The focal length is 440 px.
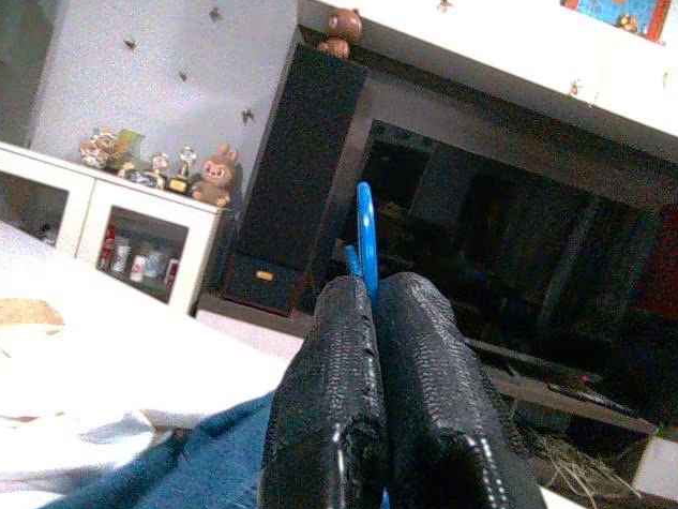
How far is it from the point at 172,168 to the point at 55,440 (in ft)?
4.623

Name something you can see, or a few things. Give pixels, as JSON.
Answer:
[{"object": "blue wire", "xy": [366, 239]}]

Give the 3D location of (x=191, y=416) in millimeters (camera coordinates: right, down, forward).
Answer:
(-112, 122, 329)

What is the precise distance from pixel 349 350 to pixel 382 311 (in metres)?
0.023

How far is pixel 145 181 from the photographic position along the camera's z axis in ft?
4.608

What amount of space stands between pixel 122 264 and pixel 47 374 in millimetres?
1092

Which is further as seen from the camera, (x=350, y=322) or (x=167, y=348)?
(x=167, y=348)

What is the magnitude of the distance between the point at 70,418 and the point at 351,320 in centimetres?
28.6

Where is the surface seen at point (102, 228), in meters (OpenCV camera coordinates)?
(-0.669, -0.073, 1.225)

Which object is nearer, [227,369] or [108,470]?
[108,470]

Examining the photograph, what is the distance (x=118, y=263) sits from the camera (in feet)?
4.254

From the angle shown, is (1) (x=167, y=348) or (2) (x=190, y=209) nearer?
(1) (x=167, y=348)

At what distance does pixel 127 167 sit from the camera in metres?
1.465

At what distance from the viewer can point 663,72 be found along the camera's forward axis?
1410mm

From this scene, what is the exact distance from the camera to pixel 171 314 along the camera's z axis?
0.722m

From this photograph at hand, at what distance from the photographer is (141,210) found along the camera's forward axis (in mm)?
1226

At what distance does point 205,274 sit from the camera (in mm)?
1318

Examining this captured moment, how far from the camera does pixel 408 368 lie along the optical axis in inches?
2.56
